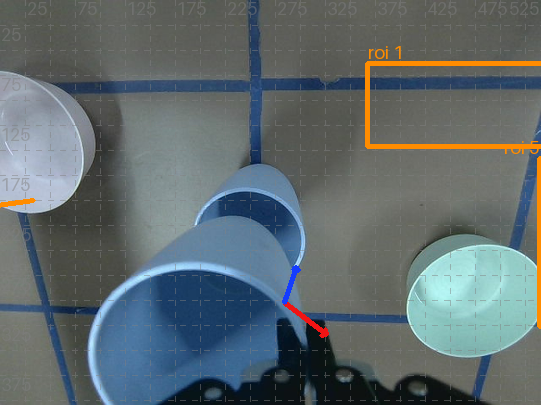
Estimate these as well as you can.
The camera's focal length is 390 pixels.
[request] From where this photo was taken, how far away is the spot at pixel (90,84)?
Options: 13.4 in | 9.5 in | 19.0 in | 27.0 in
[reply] 13.4 in
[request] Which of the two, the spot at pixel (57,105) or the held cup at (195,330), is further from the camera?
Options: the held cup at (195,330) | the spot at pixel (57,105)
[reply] the spot at pixel (57,105)
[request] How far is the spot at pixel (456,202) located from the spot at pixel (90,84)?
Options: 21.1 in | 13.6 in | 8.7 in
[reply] 13.6 in
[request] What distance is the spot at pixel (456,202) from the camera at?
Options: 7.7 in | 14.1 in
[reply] 14.1 in
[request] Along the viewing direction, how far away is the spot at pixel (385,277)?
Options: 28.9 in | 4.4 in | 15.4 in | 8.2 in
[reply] 15.4 in
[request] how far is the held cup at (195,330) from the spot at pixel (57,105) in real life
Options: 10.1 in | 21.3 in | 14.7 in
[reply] 10.1 in
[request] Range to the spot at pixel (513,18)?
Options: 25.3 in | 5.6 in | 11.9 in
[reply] 11.9 in
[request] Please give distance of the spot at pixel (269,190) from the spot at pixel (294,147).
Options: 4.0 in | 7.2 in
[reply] 4.0 in
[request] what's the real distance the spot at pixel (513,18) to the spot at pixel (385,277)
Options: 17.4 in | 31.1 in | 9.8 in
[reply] 9.8 in
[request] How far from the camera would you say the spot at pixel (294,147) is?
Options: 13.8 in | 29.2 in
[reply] 13.8 in
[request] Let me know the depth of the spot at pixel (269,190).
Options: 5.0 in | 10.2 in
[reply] 10.2 in
